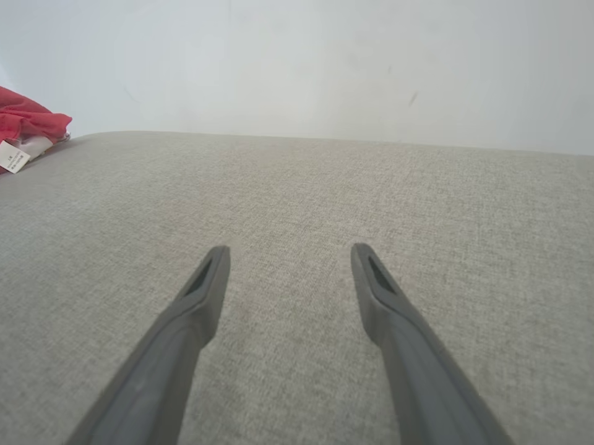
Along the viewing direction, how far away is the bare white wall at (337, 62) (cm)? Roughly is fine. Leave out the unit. 41
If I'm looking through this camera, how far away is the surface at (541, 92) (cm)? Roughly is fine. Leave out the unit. 32
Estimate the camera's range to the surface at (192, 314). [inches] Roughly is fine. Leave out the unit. 3
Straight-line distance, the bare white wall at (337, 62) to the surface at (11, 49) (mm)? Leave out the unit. 917
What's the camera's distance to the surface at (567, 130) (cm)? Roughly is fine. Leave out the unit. 33
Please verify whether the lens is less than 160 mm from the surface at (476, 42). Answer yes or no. No
